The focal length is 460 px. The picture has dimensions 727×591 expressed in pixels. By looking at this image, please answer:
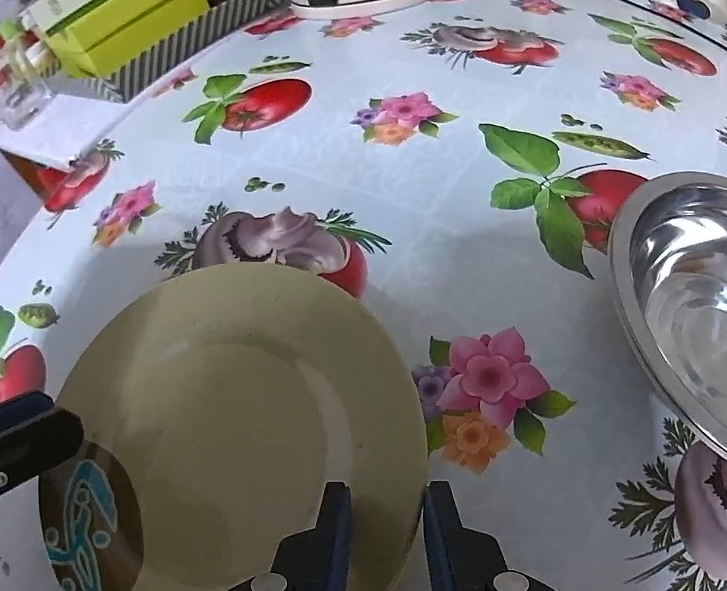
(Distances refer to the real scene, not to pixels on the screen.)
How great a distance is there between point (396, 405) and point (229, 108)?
27.8cm

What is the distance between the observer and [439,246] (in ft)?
0.656

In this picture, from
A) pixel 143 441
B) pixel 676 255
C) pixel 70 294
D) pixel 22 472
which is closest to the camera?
pixel 22 472

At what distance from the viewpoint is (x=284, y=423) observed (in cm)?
13.4

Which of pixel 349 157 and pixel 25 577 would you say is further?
pixel 349 157

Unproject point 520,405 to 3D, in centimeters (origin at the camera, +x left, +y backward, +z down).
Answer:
(-5.6, -15.4, 3.8)

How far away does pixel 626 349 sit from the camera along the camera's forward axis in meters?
0.157

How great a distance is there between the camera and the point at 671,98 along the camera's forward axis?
0.819ft

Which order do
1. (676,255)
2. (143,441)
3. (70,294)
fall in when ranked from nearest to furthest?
(143,441) < (676,255) < (70,294)

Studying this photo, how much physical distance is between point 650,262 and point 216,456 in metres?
0.173

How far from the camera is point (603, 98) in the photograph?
9.90 inches

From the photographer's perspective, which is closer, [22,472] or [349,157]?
[22,472]

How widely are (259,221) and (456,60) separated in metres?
0.188

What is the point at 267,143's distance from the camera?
271mm

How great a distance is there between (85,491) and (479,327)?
0.527 feet

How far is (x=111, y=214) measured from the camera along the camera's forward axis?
0.273 metres

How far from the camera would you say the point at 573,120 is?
239 mm

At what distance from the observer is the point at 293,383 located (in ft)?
0.458

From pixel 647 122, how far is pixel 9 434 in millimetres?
353

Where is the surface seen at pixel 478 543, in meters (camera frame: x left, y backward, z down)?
(-0.024, -0.082, 0.050)

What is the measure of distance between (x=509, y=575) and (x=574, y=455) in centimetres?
8.6

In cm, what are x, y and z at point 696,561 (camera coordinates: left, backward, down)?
(-11.7, -10.7, 8.7)

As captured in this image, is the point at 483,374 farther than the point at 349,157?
No
